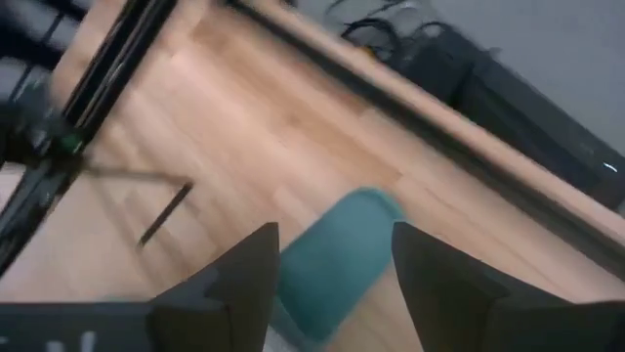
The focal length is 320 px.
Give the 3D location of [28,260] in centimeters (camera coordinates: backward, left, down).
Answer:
(-55.0, 49.4, 14.5)

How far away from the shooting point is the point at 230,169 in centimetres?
41.4

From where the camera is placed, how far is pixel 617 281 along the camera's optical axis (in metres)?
0.26

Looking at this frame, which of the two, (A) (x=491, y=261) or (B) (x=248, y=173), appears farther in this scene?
(B) (x=248, y=173)

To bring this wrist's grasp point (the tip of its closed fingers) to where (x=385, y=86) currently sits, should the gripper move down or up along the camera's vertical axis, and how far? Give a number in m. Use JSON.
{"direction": "up", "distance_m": 0.116}

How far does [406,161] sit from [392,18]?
111.1cm

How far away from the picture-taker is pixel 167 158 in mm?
458

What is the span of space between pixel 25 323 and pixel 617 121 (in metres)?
1.31

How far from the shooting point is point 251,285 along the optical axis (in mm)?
71

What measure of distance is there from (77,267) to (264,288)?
564mm

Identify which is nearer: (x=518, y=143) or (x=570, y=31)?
(x=518, y=143)

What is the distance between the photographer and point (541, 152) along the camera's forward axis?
1.899 feet

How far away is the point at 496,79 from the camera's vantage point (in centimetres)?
61.6

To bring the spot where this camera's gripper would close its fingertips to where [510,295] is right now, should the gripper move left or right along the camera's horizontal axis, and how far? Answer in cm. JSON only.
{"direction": "right", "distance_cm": 2.7}

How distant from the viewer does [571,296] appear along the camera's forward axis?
26.8 centimetres

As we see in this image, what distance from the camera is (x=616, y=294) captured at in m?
0.26

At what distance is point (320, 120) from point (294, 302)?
20.5cm

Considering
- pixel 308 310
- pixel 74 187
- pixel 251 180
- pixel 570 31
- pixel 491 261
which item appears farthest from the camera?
pixel 570 31

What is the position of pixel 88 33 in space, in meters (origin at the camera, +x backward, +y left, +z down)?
(-0.553, 0.391, -0.255)

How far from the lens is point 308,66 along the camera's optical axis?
389 mm

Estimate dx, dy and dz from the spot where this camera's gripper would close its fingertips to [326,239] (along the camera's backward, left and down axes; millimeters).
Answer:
(-221, -7, 45)

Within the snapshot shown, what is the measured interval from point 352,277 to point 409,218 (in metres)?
0.08

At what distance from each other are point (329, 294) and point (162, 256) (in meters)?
0.26

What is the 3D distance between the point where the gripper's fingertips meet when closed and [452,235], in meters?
0.24

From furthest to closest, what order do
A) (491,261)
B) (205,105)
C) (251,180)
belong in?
1. (205,105)
2. (251,180)
3. (491,261)

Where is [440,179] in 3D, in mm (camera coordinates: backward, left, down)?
(-318, -132, 1)

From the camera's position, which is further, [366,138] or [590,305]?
[366,138]
